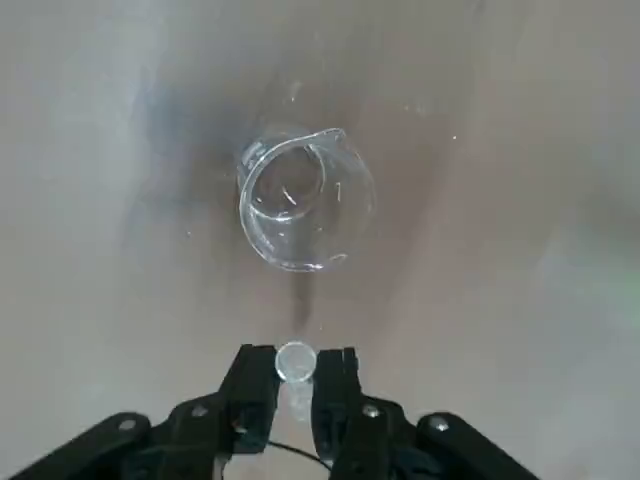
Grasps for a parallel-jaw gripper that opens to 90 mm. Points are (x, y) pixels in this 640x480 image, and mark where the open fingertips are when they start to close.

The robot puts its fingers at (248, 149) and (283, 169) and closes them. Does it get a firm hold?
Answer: Yes

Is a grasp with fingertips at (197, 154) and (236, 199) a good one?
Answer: No

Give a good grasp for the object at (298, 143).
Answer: [[239, 156], [274, 177]]

